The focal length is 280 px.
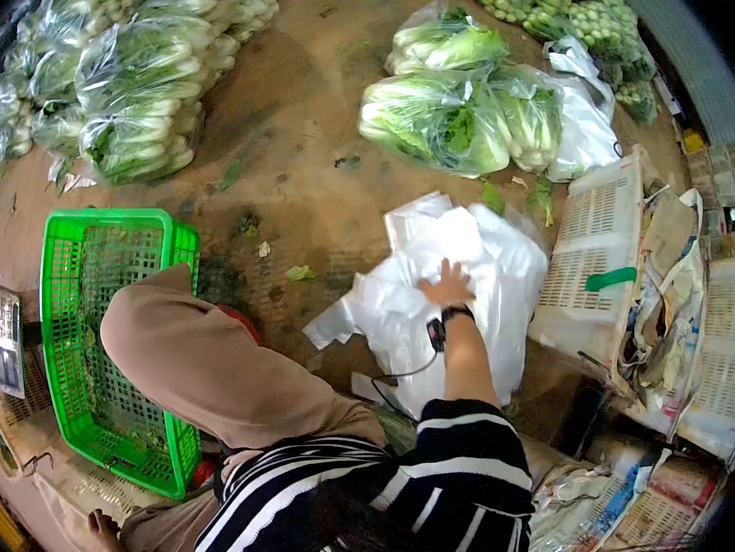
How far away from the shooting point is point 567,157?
0.718 metres

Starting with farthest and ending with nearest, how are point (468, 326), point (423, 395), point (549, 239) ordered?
point (549, 239), point (423, 395), point (468, 326)

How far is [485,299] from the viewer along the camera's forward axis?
67.5 cm

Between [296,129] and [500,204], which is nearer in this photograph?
[296,129]

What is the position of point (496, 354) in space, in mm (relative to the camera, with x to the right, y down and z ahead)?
(357, 213, 699)

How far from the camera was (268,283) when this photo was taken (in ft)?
2.041

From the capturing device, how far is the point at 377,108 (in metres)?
0.544

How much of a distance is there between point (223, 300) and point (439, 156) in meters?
0.570

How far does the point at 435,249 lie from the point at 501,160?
0.276 metres

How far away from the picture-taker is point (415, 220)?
659 mm

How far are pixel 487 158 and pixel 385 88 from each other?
0.274m

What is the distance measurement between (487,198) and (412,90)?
37.0 centimetres

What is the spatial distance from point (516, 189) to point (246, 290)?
802mm

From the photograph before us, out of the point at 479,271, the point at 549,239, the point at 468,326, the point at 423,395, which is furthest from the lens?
the point at 549,239

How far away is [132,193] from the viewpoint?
0.544m

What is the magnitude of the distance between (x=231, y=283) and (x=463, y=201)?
2.037ft

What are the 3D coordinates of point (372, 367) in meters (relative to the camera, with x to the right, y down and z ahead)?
(0.014, 0.217, 0.649)

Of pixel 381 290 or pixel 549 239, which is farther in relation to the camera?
pixel 549 239

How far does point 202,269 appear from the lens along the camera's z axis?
1.929ft

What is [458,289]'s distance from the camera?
656 millimetres

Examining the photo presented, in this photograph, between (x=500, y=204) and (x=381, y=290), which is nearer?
(x=381, y=290)

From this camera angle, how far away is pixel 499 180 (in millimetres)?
736

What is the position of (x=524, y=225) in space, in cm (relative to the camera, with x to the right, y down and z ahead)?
(47.9, -15.3, 75.6)
